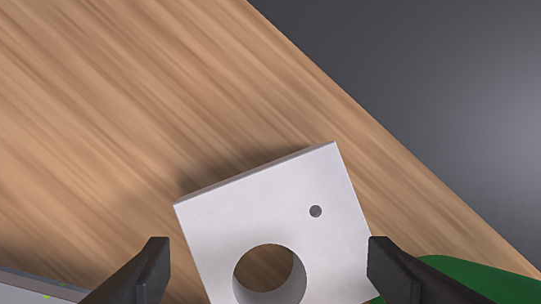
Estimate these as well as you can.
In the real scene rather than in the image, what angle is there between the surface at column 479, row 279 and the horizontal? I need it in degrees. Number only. 86
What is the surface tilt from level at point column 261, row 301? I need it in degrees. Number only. 90
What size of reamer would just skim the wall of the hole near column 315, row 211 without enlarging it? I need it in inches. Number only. 0.2
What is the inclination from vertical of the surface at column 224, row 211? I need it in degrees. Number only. 90
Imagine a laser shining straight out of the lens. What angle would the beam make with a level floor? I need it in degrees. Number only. 83
